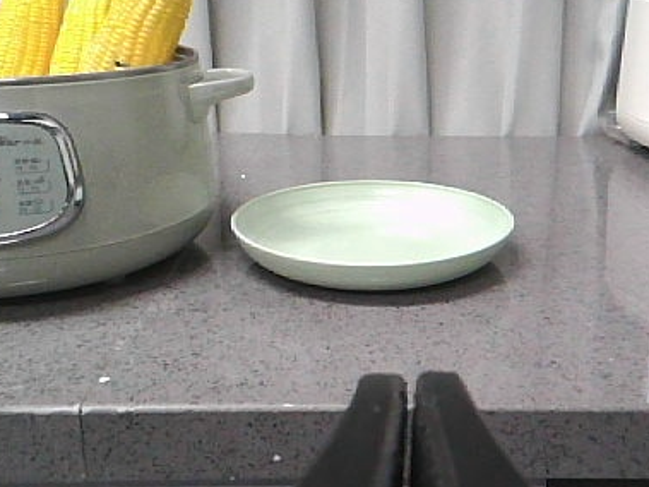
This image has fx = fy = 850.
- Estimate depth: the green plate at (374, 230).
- 0.623 metres
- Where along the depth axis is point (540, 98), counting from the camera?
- 0.969 metres
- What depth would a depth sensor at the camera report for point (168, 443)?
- 0.415 metres
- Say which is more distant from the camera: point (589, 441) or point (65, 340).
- point (65, 340)
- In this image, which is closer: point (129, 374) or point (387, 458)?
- point (387, 458)
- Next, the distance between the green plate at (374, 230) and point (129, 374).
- 0.240 metres
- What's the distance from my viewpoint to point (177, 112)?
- 0.536 metres
